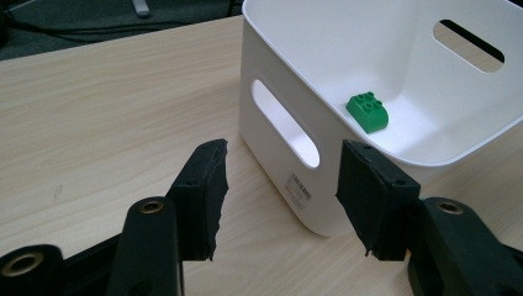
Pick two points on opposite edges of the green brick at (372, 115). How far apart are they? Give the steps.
True size ~ 5.4 cm
Edge pixels: (355, 95), (383, 128)
Size in pixels = sqrt((383 - 355)**2 + (128 - 95)**2) = 43 px
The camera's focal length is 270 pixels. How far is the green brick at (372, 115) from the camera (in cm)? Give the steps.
Depth = focal length * true size / size in pixels = 270 * 5.4 / 43 = 33.9 cm
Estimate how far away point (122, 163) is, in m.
0.275
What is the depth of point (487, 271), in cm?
4.9
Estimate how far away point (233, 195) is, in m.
0.270
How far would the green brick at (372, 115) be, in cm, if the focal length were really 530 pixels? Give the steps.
Depth = focal length * true size / size in pixels = 530 * 5.4 / 43 = 66.6 cm
